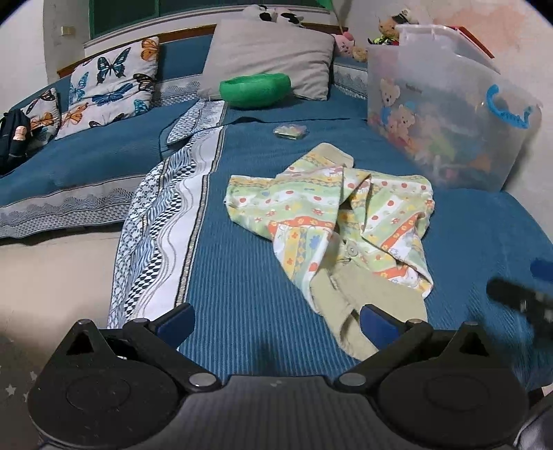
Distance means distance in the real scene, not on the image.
measured distance pixel column 284, row 267 to pixel column 95, row 93 = 1436 mm
viewer distance to pixel column 240, row 42 = 908 mm
pixel column 468, row 177 depth value = 404 mm
shallower of pixel column 130, row 162 and pixel column 95, row 93 = Pixel column 130, row 162
